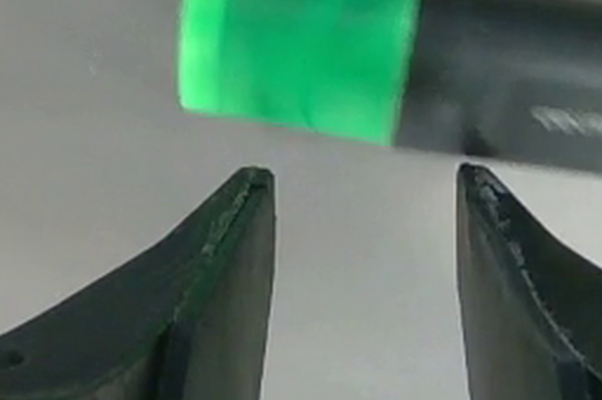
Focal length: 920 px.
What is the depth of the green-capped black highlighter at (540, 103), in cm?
14.0
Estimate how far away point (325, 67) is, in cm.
13.3
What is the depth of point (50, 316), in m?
0.089
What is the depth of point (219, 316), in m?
0.096
